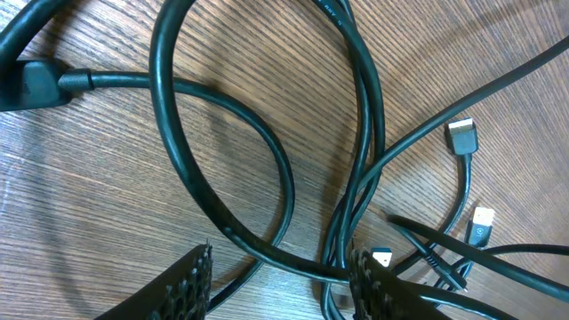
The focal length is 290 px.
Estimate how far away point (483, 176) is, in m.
0.214
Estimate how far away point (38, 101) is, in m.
0.090
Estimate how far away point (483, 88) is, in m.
0.139
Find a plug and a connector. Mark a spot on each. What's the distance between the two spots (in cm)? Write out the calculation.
Plug: at (30, 90), depth: about 8.9 cm
Connector: at (460, 133), depth: about 17.0 cm
Difference across the image: about 18.4 cm
Depth difference = 17.0 - 8.9 = 8.1 cm
Distance = sqrt(difference across the image^2 + depth difference^2) = sqrt(18.4^2 + 8.1^2) = 20.1 cm
